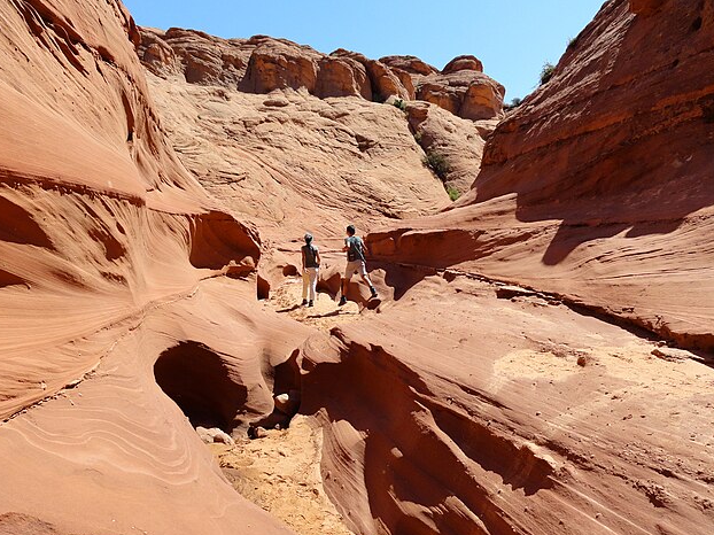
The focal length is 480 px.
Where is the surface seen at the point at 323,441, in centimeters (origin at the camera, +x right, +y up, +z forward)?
(-32, -161, 441)

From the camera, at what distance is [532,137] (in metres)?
7.44

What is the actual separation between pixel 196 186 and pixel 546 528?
7.54 meters

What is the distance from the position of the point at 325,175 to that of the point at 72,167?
1601 centimetres

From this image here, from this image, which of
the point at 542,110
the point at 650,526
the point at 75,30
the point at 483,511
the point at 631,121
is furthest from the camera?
the point at 542,110

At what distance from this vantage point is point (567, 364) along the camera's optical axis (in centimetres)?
346

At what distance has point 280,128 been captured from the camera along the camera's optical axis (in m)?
19.6

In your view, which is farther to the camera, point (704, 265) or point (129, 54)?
point (129, 54)

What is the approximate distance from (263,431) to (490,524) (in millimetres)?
2566

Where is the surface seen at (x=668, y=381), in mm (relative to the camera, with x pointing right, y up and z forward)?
(1817, -670, 2956)

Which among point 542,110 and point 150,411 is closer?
point 150,411

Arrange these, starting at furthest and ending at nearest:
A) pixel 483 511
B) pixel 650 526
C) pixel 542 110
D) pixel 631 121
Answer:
pixel 542 110 > pixel 631 121 > pixel 483 511 > pixel 650 526

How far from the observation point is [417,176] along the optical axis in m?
21.6

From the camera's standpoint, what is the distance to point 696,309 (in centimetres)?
348

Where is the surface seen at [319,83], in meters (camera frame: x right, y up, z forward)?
(-1.98, 9.53, 24.64)

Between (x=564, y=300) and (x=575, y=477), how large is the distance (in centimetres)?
228

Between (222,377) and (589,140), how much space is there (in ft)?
17.5

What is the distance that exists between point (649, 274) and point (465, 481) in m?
2.41

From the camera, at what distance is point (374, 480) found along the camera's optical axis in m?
3.64

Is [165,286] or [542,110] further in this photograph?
[542,110]

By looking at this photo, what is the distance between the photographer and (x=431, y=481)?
325 cm

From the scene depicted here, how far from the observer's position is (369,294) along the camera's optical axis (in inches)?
340

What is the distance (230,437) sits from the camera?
14.5ft
